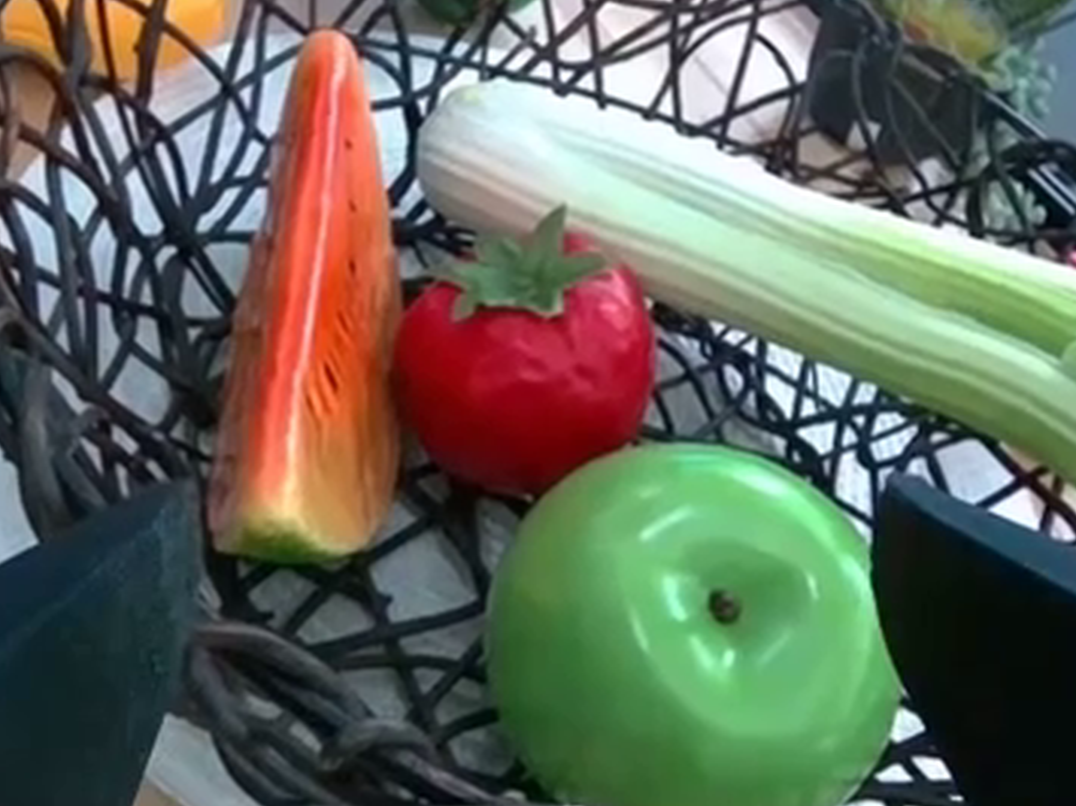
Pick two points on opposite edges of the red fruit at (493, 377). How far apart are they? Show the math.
Real size: about 6.7 cm
Edge pixels: (407, 427), (640, 292)
Size in the image = sqrt((640 - 407)^2 + (427 - 292)^2) = 269 px
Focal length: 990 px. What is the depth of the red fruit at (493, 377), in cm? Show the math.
Depth = focal length * real size / size in the image = 990 * 6.7 / 269 = 24.7 cm
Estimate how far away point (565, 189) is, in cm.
25.9
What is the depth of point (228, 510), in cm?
18.9
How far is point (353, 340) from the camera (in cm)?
23.5
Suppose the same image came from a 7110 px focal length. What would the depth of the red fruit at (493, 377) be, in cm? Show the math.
Depth = focal length * real size / size in the image = 7110 * 6.7 / 269 = 177.1 cm
